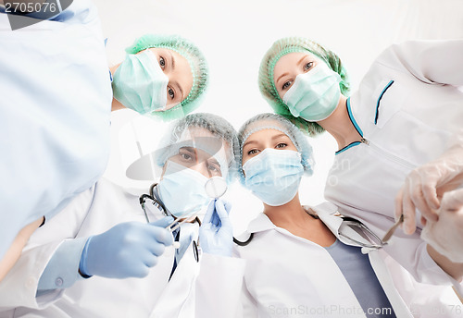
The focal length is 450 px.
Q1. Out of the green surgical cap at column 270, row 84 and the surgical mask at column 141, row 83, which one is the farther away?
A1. The green surgical cap.

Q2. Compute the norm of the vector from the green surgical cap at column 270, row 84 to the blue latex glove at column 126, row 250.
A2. 28 in.

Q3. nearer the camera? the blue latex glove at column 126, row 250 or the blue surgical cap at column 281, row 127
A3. The blue latex glove.

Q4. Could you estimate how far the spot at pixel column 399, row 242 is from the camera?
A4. 42 in.

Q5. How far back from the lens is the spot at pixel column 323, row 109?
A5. 46 in.

